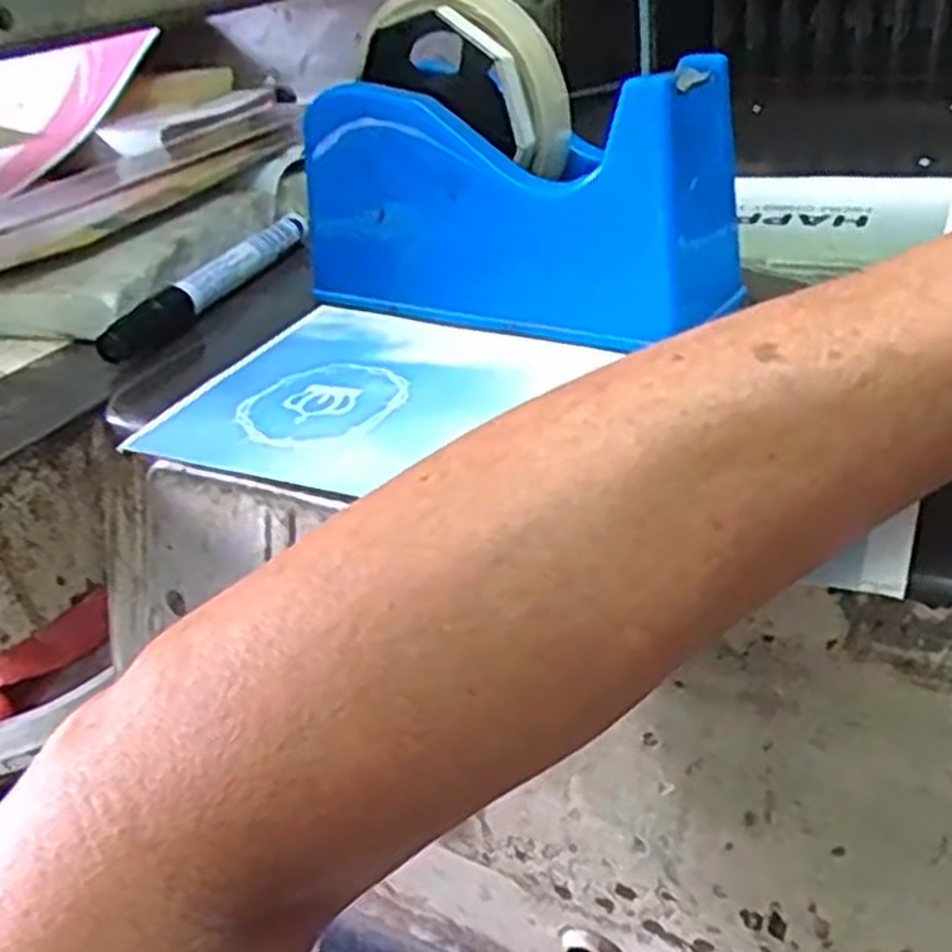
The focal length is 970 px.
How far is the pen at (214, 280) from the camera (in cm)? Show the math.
Opposite edges: (101, 357), (307, 225)
True span across the view ≈ 10.3 cm
Apparent span = √((307 − 101)² + (357 − 225)²) = 245 px
Distance = focal length × true span ÷ apparent span = 970 × 10.3 ÷ 245 = 40.8 cm
